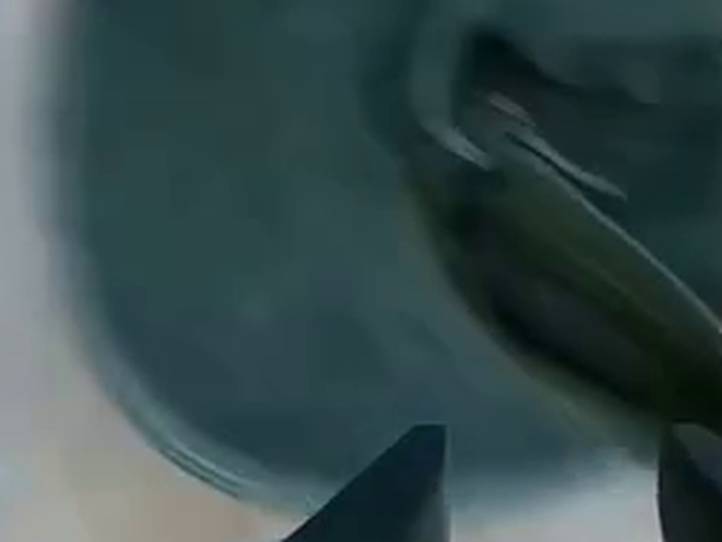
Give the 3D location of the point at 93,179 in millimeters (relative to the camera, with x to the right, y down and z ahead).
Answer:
(-77, -26, 286)

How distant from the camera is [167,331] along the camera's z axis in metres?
0.282

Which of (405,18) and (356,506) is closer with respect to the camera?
(356,506)

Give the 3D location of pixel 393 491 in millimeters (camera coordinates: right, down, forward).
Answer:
(3, 20, 85)

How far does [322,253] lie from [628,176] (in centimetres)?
9.7

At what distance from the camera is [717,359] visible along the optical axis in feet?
0.810

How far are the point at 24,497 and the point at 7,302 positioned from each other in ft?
0.187

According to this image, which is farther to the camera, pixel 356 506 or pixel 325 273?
pixel 325 273

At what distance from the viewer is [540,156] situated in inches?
11.01

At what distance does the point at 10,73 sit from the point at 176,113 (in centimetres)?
4.9

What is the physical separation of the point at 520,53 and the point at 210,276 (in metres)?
0.116

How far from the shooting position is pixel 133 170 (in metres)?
0.286

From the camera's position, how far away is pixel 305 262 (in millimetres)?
282

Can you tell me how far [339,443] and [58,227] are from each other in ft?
0.338

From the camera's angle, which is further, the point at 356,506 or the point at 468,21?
the point at 468,21

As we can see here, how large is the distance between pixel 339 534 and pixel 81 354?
0.729ft

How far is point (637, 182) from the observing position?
0.925 ft

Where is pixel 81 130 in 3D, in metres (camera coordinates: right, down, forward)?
(-0.080, -0.040, 0.287)

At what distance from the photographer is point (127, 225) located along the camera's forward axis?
11.21 inches

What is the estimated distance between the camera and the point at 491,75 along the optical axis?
288 mm

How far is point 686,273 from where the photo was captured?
0.914 ft
